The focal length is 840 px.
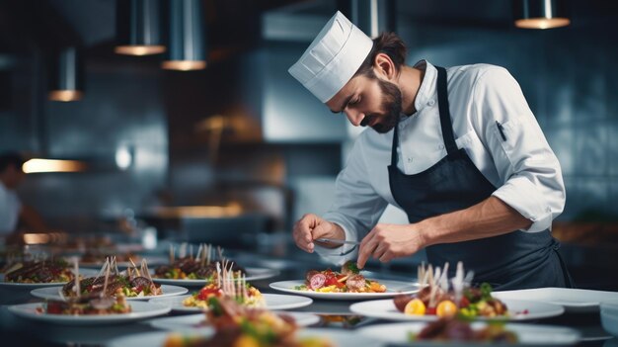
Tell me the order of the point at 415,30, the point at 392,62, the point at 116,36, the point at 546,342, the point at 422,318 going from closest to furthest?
the point at 546,342 < the point at 422,318 < the point at 392,62 < the point at 116,36 < the point at 415,30

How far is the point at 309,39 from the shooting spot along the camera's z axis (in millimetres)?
7988

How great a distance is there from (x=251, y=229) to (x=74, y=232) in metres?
2.03

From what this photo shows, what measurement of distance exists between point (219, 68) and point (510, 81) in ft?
22.7

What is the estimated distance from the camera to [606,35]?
5664 millimetres

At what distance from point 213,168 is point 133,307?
7.83 m

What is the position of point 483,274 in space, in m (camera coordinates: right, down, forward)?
(0.57, 0.33, 2.75)

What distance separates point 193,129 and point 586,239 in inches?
224

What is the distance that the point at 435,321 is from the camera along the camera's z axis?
156 centimetres

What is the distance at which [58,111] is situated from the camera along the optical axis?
9039 mm

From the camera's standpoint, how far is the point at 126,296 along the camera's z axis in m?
2.39

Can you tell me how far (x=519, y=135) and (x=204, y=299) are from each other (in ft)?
3.45

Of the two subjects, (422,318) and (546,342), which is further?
(422,318)

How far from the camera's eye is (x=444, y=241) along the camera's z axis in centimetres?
246

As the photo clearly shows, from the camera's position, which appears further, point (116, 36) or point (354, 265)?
point (116, 36)

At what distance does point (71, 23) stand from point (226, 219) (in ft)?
10.1

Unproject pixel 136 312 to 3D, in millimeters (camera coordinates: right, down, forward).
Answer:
(-404, 327, 1983)

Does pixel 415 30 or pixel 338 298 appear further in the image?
pixel 415 30

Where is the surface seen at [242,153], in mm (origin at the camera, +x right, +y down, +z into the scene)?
(-759, -225, 9625)

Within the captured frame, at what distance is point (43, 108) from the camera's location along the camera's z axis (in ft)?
29.5

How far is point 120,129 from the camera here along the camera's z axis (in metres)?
9.48

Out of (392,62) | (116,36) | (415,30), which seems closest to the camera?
(392,62)

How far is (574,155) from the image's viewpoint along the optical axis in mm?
5957
